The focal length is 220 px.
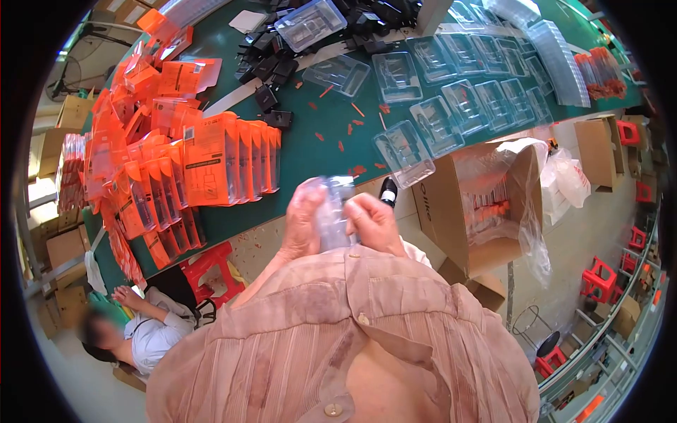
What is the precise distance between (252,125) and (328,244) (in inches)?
9.38

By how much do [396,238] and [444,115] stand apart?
30.8 centimetres

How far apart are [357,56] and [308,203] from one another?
34.1cm

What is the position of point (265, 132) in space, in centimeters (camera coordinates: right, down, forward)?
(-15.0, -16.5, 35.7)

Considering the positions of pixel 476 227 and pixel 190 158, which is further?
pixel 476 227

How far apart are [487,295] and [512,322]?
1.009 m

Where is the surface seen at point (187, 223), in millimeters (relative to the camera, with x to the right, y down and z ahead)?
(-417, 3, 454)

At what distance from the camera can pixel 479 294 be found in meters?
1.026

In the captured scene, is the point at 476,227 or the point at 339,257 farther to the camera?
the point at 476,227

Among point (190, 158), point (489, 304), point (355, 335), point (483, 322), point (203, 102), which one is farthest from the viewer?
point (489, 304)

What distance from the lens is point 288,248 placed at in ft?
1.037

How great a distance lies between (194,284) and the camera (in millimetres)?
972

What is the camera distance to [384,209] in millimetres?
302

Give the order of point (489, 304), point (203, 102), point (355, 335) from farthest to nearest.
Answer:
point (489, 304) → point (203, 102) → point (355, 335)

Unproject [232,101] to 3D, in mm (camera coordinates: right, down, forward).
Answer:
(-271, -287, 402)

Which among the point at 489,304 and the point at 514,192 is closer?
the point at 514,192

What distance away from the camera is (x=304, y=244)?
31.6cm

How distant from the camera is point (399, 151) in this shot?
424mm

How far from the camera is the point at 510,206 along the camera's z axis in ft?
2.634

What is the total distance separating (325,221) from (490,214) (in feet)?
2.648

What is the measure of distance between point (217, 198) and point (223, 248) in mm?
1307

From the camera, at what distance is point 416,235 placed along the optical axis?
1.322m

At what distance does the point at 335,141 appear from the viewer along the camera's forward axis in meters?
0.434
